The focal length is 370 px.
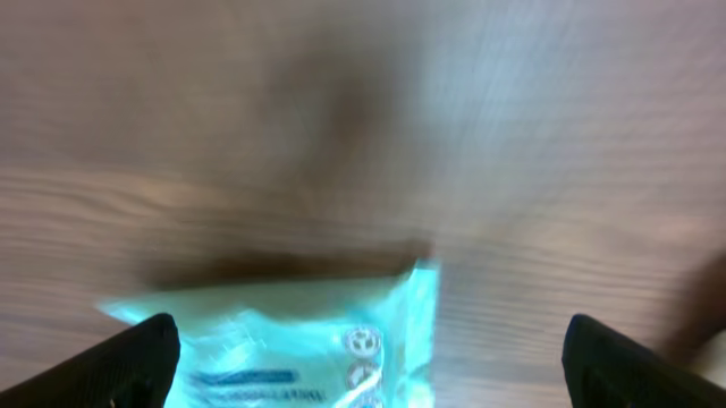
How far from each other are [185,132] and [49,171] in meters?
0.067

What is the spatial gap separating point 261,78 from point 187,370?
0.120 metres

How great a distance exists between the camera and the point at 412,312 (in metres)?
0.144

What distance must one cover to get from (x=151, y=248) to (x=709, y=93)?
0.756ft

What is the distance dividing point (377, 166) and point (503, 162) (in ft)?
0.161

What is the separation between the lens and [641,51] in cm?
13.1

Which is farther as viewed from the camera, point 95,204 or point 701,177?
point 95,204

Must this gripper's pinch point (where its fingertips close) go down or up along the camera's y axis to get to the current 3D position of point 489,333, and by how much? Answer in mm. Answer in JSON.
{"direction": "down", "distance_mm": 22}

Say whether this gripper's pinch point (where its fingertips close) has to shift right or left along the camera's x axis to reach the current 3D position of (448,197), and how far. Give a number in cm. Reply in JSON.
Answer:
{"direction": "right", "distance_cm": 3.5}

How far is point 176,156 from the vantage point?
154 mm

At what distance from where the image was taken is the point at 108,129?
15.3 cm

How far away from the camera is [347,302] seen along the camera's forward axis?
0.141 metres

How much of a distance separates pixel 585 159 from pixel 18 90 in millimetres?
232

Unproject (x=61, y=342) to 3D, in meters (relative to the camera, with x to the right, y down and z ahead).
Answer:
(-0.149, 0.068, 0.179)

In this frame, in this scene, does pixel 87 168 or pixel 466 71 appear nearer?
pixel 466 71

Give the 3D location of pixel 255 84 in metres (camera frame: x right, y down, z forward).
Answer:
(-0.043, -0.048, 0.144)

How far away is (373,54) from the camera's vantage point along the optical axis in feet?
0.454

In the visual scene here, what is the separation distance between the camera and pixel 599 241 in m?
0.147

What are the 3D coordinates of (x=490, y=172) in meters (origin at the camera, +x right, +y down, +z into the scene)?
(0.049, -0.013, 0.144)

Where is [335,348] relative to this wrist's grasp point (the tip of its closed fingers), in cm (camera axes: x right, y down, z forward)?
(-1.1, 2.2, 4.7)

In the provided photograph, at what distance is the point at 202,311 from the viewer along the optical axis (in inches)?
5.74

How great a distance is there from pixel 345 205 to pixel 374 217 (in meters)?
0.013

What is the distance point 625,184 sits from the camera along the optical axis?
0.141 meters

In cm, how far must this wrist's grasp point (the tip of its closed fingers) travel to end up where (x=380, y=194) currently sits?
6.7
